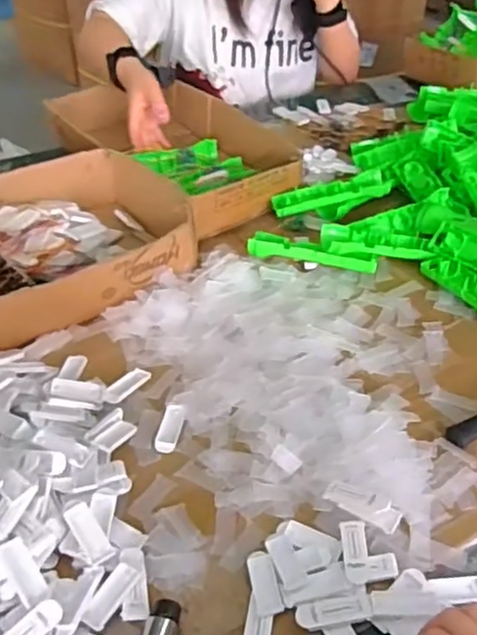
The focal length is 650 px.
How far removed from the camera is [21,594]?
0.481 m

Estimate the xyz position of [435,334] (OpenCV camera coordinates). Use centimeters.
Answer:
(23.0, 2.1, 74.2)

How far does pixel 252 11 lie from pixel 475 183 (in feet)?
2.253

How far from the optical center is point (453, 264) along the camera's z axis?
81.5 cm

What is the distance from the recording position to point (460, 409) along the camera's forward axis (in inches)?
25.22

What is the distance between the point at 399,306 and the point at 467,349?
0.109 metres

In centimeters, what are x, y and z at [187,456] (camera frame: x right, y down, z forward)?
(-4.8, 13.4, 61.8)

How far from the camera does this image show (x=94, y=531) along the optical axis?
20.78 inches

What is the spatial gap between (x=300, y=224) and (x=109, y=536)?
55.4 cm

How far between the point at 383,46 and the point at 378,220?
6.631ft

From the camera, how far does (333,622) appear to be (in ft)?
1.540

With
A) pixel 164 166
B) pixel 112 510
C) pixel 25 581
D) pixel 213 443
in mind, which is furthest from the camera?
pixel 164 166

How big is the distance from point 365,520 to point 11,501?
0.286 meters

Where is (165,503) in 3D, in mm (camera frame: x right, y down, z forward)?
(-64, 167, 574)

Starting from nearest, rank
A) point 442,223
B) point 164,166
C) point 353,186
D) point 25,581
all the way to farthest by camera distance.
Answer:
point 25,581 < point 442,223 < point 353,186 < point 164,166

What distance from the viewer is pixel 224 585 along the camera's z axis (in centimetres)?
50.9

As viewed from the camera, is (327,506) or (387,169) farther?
(387,169)

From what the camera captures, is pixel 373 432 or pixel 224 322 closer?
pixel 373 432

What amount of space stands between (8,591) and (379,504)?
0.985 feet

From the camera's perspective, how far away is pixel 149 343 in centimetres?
73.7

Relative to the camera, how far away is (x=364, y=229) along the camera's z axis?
0.865 metres

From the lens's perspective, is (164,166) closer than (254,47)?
Yes

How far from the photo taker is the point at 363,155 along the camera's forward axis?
3.407 feet
